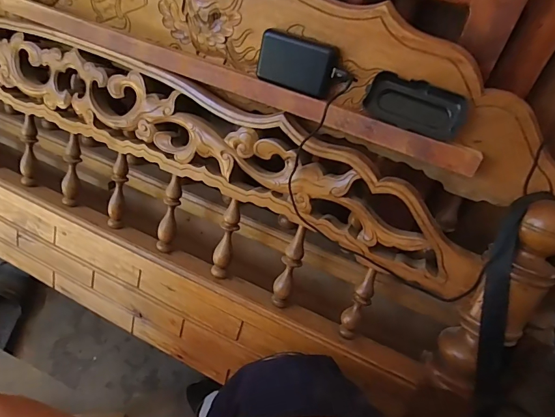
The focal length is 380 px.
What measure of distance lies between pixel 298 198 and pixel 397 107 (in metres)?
0.17

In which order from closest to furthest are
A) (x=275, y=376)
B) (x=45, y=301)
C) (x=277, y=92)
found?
(x=275, y=376)
(x=277, y=92)
(x=45, y=301)

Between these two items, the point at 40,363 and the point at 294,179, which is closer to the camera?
the point at 294,179

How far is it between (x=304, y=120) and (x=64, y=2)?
445mm

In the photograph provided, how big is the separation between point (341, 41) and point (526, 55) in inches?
8.59

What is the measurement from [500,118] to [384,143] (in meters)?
0.12

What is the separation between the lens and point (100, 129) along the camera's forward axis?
61.7 cm

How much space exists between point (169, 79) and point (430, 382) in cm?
54.9

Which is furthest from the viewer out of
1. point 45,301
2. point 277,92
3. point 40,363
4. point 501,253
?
point 45,301

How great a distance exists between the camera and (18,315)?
86.2 centimetres

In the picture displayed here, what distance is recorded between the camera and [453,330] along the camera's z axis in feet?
1.69

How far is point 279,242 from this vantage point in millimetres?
643

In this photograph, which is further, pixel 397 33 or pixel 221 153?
pixel 221 153

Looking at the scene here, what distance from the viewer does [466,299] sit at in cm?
48.1

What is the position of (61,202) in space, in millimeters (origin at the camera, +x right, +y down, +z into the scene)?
(-399, -9, 686)

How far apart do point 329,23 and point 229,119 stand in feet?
0.57

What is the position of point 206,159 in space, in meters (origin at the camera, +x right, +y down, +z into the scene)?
(-0.107, -0.071, 0.566)

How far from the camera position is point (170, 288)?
0.63m

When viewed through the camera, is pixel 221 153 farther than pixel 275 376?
Yes

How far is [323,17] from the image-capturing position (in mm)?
470

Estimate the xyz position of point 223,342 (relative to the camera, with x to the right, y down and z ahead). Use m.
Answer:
(-0.089, 0.220, 0.616)

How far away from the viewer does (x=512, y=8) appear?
1.423 ft

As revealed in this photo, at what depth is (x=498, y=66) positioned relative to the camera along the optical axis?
494mm
